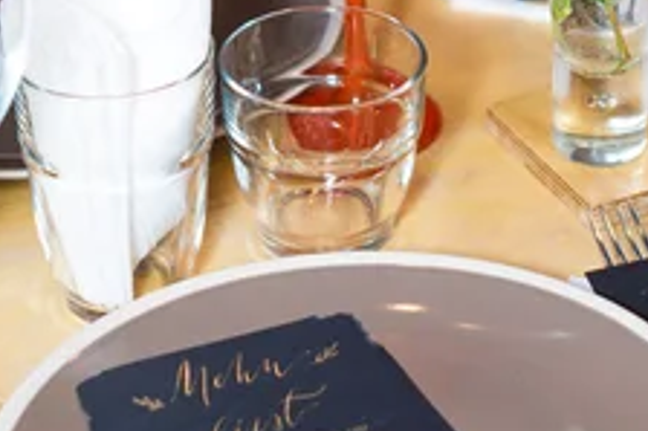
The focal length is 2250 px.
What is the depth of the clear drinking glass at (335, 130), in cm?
109.9
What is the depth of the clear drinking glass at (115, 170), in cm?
104.2
